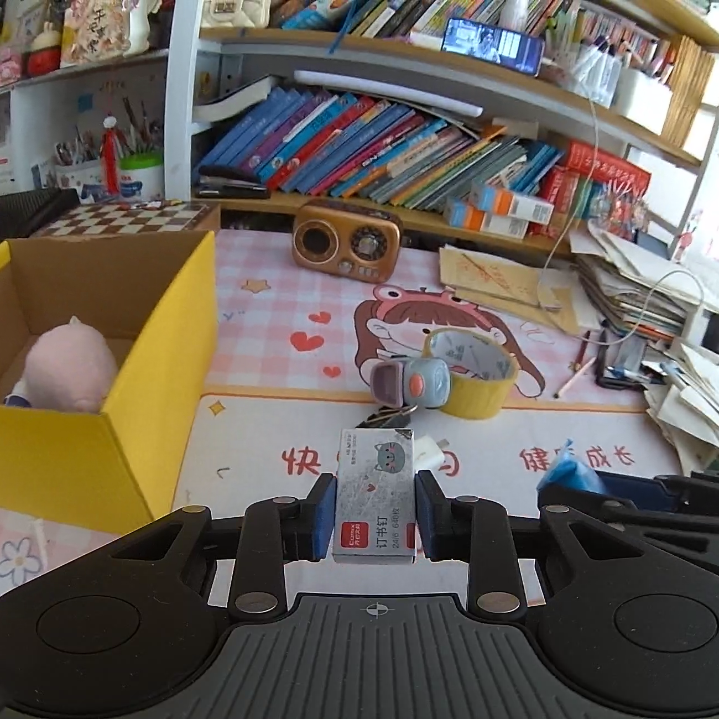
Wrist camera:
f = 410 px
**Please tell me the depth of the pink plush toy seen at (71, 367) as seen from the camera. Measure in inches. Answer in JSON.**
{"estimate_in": 9.0}

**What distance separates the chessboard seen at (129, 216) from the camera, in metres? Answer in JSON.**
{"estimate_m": 0.484}

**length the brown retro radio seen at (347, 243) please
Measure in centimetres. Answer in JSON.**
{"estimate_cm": 13.5}

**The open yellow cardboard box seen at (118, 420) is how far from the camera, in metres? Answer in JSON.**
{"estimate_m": 0.160}

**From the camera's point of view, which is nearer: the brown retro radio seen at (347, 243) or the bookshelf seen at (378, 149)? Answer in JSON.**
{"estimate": "brown retro radio"}

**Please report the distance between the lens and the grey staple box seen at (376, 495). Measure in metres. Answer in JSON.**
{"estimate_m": 0.140}

